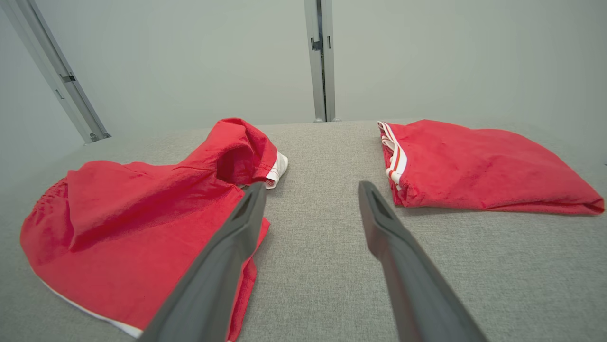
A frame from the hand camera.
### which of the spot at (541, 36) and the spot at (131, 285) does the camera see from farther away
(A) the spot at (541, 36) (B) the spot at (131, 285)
A

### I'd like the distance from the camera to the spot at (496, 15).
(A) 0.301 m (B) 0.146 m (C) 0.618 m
C

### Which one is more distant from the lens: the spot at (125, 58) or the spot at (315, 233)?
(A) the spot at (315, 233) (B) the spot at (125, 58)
B

